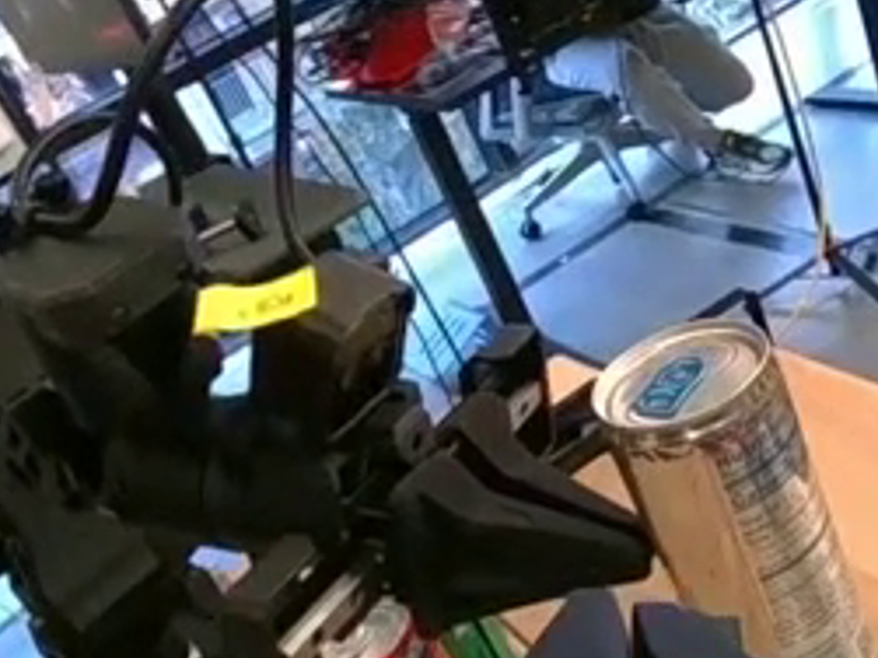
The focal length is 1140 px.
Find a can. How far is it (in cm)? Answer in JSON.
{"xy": [687, 397], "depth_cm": 31.1}
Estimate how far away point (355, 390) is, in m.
0.369
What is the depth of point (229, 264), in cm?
36.7
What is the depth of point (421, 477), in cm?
35.4
